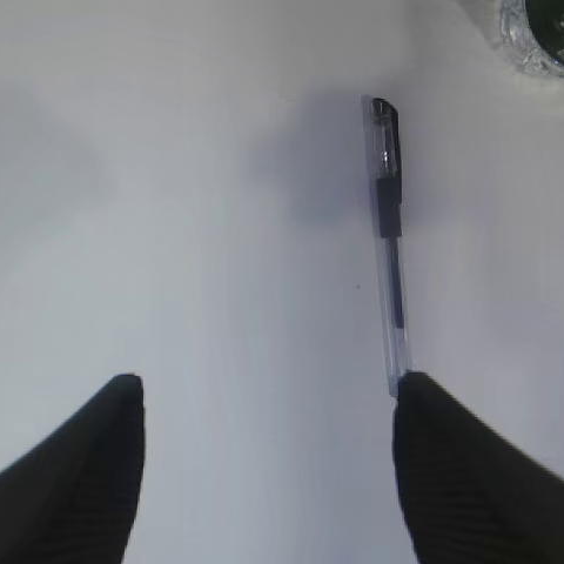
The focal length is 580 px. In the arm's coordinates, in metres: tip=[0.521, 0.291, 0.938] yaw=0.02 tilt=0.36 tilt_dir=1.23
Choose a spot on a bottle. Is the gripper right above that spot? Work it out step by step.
Bottle: at (552, 38)
Where the gripper would land: (221, 316)
Gap right in the picture ≈ 0.145 m
Gap up in the picture ≈ 0.128 m
Picture right, in the arm's axes = (cos(yaw), sin(yaw)) = (cos(0.02), sin(0.02)) = (1.000, 0.020)
Picture up, in the arm's axes = (-sin(yaw), cos(yaw)) = (-0.020, 1.000)
Move = gap right · picture right + gap up · picture up = 0.145 · (1.000, 0.020) + 0.128 · (-0.020, 1.000) = (0.142, 0.131) m
Goal = tip + move = (0.521, 0.291) + (0.142, 0.131) = (0.663, 0.422) m
Distance to move = √(0.142² + 0.131²) = 0.193 m
Lined up (within 0.02 m)? 0.193 ≥ 0.02, so no
